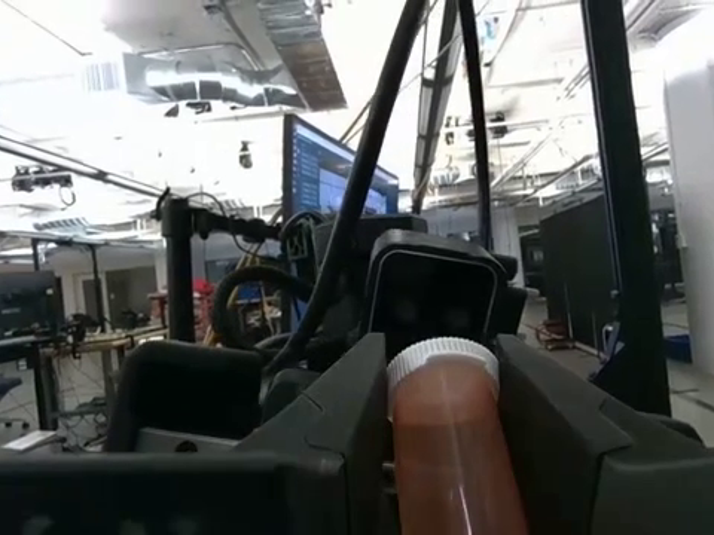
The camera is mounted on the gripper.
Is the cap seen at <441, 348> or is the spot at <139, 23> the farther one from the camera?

the spot at <139, 23>

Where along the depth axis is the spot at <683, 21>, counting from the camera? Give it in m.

about 3.293 m

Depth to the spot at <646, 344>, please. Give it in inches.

about 20.2 in

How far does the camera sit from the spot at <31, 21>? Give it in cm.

about 313.6 cm

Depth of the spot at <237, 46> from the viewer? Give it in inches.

about 133.6 in

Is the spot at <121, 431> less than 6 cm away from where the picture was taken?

no

